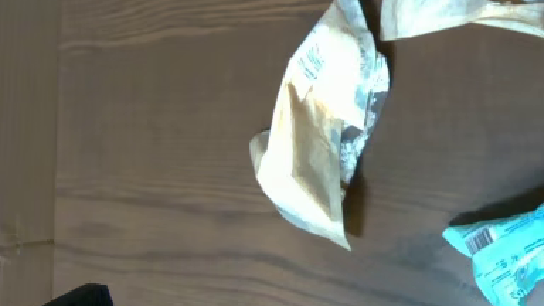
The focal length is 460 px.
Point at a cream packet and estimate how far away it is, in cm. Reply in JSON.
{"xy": [305, 153], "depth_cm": 37.9}
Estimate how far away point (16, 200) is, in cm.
57.8
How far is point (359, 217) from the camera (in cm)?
41.2
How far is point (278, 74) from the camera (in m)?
0.46
